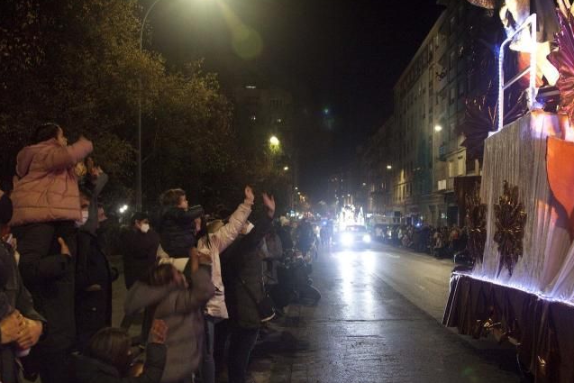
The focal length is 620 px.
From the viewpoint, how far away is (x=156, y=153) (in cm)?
2310

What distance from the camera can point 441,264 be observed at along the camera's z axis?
26838 mm

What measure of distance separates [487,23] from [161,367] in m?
37.8

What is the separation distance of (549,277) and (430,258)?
26.3m

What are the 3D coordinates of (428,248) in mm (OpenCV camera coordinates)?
(8636, 3464, 37149)

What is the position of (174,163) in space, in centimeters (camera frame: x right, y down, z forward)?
(-430, -108, 2403)

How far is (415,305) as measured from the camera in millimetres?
12780

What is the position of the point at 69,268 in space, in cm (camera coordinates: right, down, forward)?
(-142, 50, 419)

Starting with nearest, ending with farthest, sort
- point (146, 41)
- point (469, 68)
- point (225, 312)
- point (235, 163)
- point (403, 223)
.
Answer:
point (225, 312) < point (146, 41) < point (235, 163) < point (469, 68) < point (403, 223)

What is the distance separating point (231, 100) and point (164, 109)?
1109 centimetres

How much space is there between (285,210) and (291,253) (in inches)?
700

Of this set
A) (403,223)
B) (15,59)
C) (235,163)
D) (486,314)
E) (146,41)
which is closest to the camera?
(486,314)

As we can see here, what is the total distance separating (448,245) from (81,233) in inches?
1098

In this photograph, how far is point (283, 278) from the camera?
40.4 feet

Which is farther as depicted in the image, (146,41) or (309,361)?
(146,41)

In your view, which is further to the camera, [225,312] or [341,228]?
[341,228]

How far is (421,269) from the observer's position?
909 inches

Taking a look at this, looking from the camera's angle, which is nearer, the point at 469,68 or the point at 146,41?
the point at 146,41

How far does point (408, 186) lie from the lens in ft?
235

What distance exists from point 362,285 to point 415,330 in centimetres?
735

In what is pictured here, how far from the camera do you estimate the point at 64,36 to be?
12001 mm

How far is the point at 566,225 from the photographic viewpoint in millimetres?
5909

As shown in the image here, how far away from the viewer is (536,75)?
24.9ft
